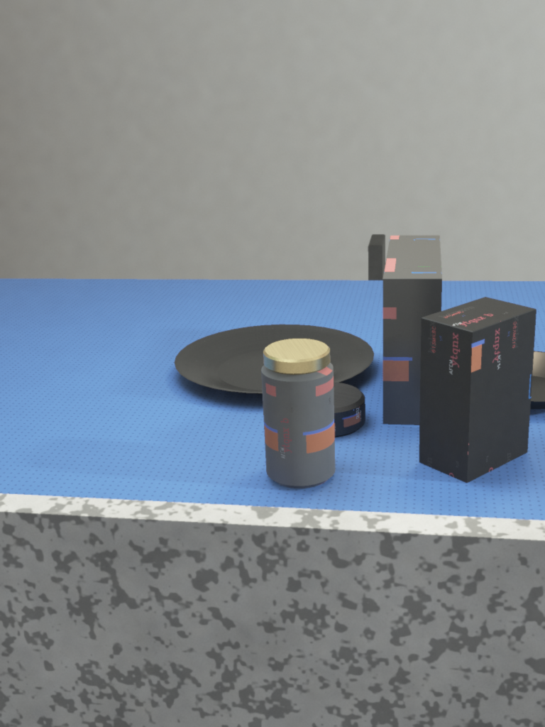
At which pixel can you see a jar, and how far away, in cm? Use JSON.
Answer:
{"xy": [299, 412], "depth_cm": 84.6}

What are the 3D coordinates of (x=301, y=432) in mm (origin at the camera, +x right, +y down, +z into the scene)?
(28, 65, 853)

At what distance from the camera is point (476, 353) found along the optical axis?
0.833 meters

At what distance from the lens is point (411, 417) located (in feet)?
3.293

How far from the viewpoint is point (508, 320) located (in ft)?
2.795

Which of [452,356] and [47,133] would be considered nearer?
[452,356]

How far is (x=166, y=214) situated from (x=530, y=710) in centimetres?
357.3

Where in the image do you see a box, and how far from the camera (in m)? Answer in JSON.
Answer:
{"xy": [475, 386], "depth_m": 0.845}

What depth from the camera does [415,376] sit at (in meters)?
0.986

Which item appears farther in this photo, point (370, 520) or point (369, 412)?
point (369, 412)

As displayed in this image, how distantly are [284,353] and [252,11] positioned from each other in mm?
2955

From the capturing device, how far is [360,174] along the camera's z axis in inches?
139.58

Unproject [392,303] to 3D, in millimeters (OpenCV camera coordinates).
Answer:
(128, -64, 961)

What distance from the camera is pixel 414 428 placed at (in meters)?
0.999

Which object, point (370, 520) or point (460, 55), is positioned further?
point (460, 55)

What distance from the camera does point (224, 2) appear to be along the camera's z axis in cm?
350.7

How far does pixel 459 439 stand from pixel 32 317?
82.7 centimetres

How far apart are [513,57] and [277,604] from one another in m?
3.083

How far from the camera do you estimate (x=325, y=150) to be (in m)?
3.565
